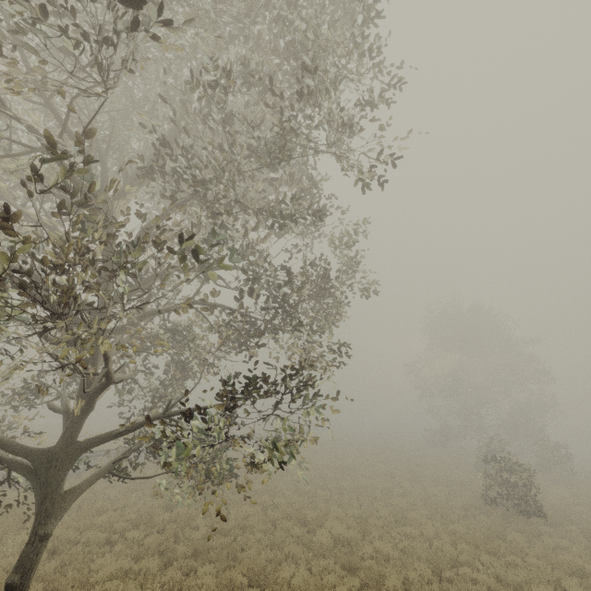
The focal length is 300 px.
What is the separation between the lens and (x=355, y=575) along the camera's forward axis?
9.09m

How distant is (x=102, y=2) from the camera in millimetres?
5176

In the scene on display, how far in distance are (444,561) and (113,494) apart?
14235 mm

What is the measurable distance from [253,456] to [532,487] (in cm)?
1625

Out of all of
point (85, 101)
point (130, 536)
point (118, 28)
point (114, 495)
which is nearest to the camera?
point (118, 28)

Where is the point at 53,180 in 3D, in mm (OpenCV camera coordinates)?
(-2754, -1306, 3357)

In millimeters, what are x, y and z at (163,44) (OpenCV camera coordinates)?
(-1403, -2673, 3150)

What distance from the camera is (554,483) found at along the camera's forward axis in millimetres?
24031

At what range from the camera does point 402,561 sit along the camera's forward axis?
995 cm

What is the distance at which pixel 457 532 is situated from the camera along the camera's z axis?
12.4m

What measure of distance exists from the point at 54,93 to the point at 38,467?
8287mm

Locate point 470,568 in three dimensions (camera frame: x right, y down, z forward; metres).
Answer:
(5.55, 8.65, 9.37)

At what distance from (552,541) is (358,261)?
1405 centimetres

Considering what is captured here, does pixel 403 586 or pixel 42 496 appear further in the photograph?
pixel 403 586

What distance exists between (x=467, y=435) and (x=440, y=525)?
24.0 metres

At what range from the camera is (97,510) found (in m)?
12.5

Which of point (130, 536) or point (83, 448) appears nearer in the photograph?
point (83, 448)

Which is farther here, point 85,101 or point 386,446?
point 386,446

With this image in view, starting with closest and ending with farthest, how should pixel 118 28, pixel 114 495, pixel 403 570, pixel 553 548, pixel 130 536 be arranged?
pixel 118 28
pixel 403 570
pixel 130 536
pixel 553 548
pixel 114 495

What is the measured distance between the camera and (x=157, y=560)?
8469 millimetres

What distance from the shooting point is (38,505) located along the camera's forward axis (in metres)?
6.32

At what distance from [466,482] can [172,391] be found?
20.6 metres
